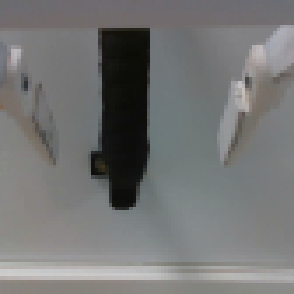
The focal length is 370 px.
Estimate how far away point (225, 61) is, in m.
0.282
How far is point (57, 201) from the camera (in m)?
0.315
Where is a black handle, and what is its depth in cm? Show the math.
Position in the image: (124, 110)
Endpoints: (103, 119), (145, 119)
Size in pixels = 145 − 103 = 42 px
Real size ≈ 2.5 cm
Distance from the camera = focal length × real size ÷ size in pixels = 370 × 2.5 ÷ 42 = 22.0 cm
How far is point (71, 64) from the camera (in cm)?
27.9
